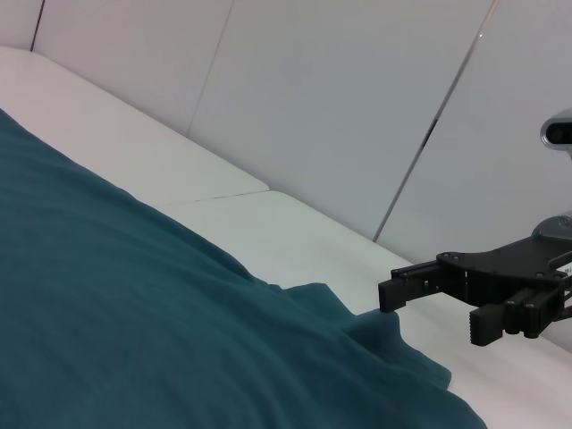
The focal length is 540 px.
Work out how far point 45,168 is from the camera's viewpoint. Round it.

That's 23 inches.

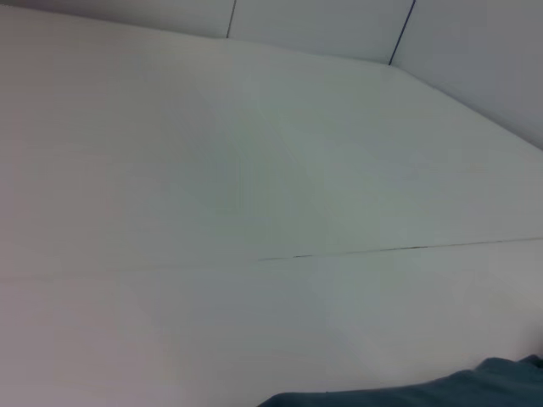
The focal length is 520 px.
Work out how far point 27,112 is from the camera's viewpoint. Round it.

That's 18 inches.

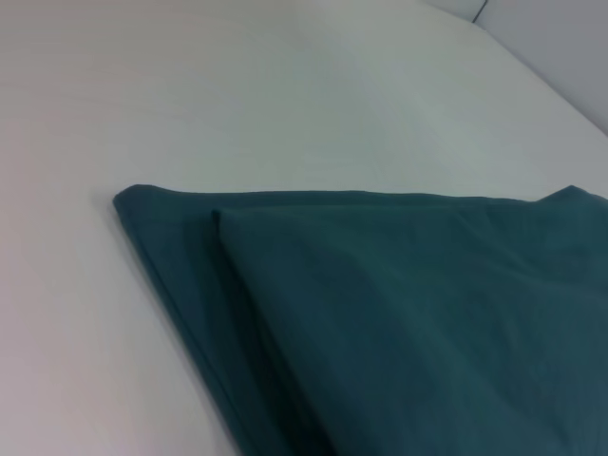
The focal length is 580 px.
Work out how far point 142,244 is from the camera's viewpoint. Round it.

That's 11 inches.

